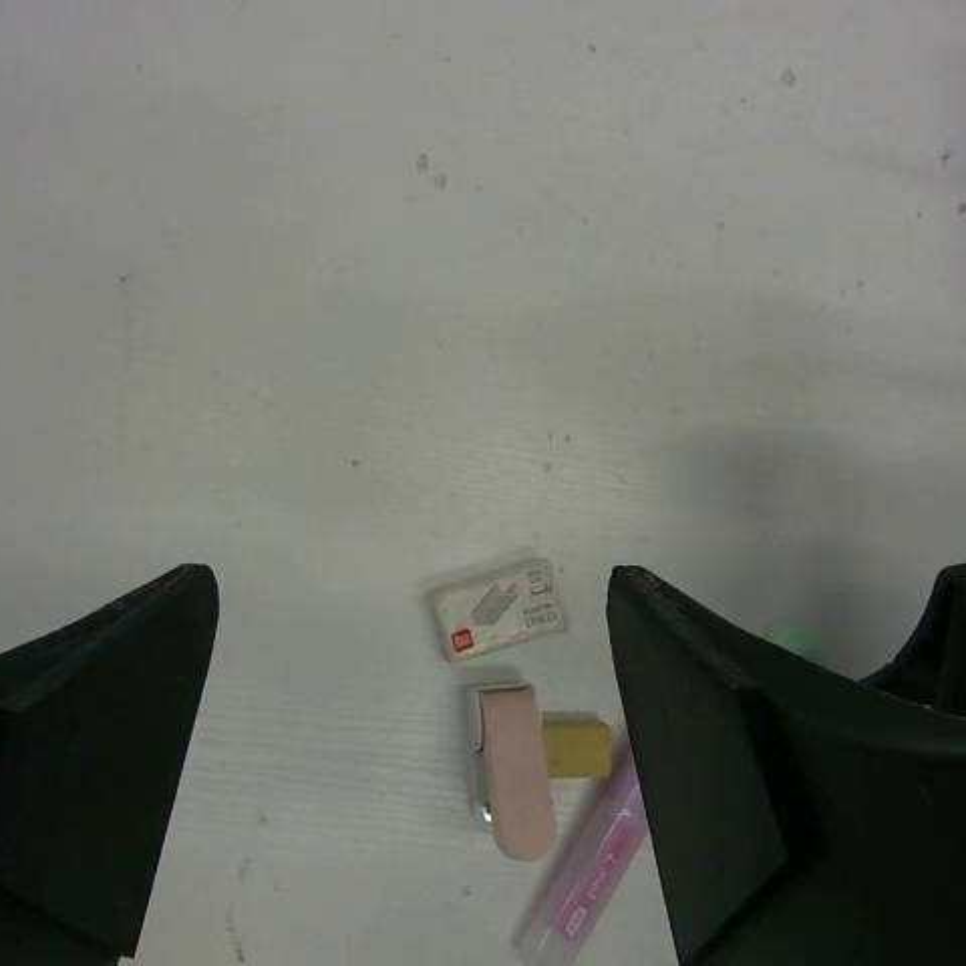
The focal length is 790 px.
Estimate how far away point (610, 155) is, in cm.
36.1
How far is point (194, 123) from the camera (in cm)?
33.6
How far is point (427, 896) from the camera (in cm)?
33.2
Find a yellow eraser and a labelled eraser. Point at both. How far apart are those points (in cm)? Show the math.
Yellow eraser: at (580, 739), depth ≈ 33.2 cm
Labelled eraser: at (504, 608), depth ≈ 32.8 cm
Offset in the image plane ≈ 6.5 cm
Depth offset = 33.2 - 32.8 = 0.4 cm
Straight-line distance = √(offset in the image plane² + depth offset²) = √(6.5² + 0.4²) = 6.5 cm
